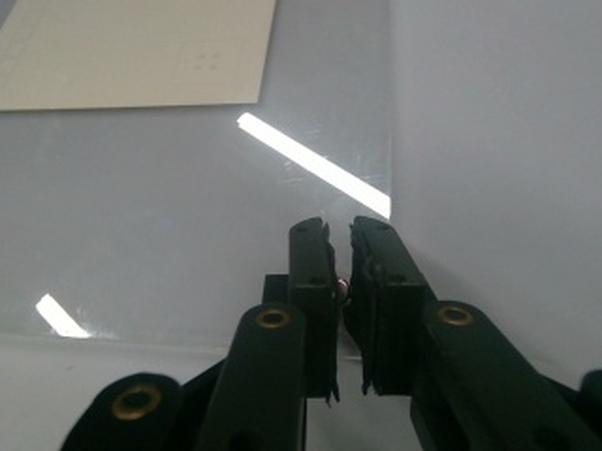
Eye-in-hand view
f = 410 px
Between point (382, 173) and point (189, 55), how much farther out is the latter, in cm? 3.6
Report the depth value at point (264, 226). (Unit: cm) 13.2
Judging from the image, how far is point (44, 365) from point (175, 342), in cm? 4.2
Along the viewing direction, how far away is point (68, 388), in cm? 11.9
